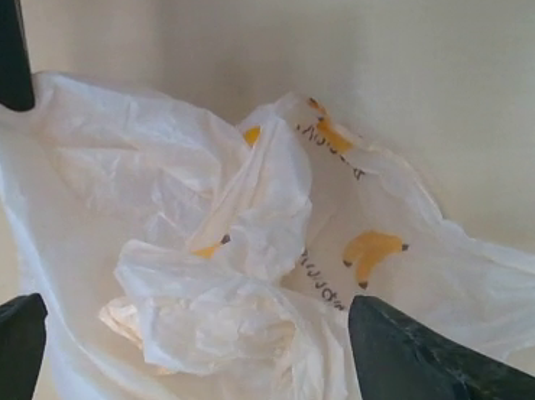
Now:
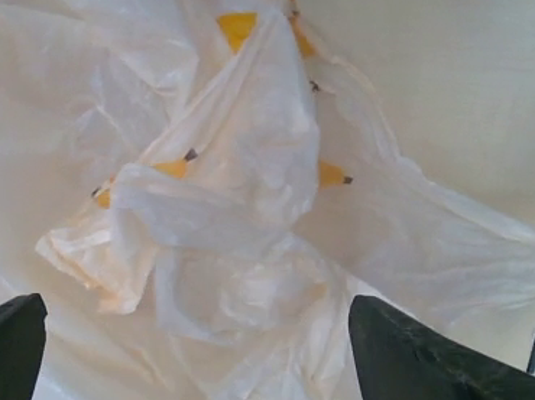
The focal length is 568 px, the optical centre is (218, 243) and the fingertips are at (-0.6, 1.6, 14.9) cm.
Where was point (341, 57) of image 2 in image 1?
[378, 145]
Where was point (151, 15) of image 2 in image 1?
[182, 137]
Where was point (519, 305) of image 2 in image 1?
out of view
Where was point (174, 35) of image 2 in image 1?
[200, 150]
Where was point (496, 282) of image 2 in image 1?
out of view
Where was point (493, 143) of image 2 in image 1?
[531, 203]
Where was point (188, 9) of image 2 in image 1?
[214, 129]
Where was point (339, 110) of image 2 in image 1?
[385, 188]
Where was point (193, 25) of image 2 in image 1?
[217, 140]
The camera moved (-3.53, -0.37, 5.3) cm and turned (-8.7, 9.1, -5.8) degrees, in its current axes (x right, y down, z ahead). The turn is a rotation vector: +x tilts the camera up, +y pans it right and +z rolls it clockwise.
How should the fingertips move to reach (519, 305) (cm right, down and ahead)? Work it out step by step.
In image 1: out of view, so can't triangulate
Estimated depth ≈ 33.0 cm
Right of the camera ≈ 17.7 cm
Down from the camera ≈ 3.6 cm
From the fingertips = (right, down, depth) − fingertips = (17.7, 3.6, 33.0) − (-0.6, 1.6, 14.9) = (18.3, 2.0, 18.1) cm
If I closed now, would that point be between the fingertips? no
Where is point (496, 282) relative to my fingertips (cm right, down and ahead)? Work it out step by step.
In image 1: out of view, so can't triangulate
Estimated depth ≈ 33.6 cm
Right of the camera ≈ 16.6 cm
Down from the camera ≈ 2.3 cm
From the fingertips = (right, down, depth) − fingertips = (16.6, 2.3, 33.6) − (-0.6, 1.6, 14.9) = (17.2, 0.7, 18.7) cm
If I closed now, would that point be between the fingertips? no
